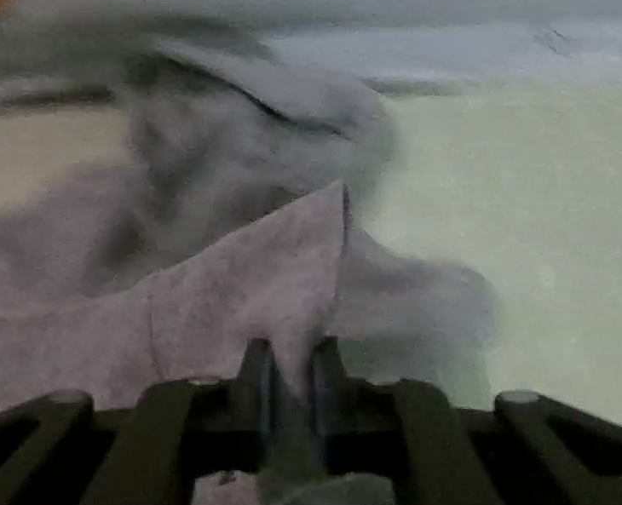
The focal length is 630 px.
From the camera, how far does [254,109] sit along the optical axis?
408mm

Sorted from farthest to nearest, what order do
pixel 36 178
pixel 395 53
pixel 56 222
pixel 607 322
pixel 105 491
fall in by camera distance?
pixel 395 53
pixel 36 178
pixel 56 222
pixel 607 322
pixel 105 491

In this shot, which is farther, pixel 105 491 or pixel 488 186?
pixel 488 186

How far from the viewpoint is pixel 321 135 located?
39.9 cm

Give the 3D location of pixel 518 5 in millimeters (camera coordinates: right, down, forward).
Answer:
(164, -190, 455)

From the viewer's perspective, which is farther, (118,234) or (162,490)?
(118,234)

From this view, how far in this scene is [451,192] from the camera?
37.5 centimetres

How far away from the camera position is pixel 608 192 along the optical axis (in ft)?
1.200

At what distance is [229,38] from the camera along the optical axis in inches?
17.93

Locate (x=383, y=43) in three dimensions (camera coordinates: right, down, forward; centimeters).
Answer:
(5.7, -16.0, 47.1)

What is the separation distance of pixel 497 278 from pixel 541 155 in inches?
4.93

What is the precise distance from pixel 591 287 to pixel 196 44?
32.4 centimetres

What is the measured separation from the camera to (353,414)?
0.312 feet

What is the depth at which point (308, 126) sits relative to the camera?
40.2 centimetres

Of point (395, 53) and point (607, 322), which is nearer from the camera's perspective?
point (607, 322)

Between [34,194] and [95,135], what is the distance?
7.5 centimetres

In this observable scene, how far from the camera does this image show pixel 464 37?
47.4 centimetres

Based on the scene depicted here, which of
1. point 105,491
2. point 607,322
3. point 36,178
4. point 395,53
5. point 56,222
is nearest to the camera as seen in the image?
point 105,491

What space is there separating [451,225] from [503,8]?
214 mm

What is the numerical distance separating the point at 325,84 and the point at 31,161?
8.50 inches

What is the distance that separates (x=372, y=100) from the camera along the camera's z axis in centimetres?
40.4

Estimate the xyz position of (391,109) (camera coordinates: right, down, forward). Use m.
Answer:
(0.058, -0.103, 0.450)

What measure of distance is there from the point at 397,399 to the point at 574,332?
0.736ft
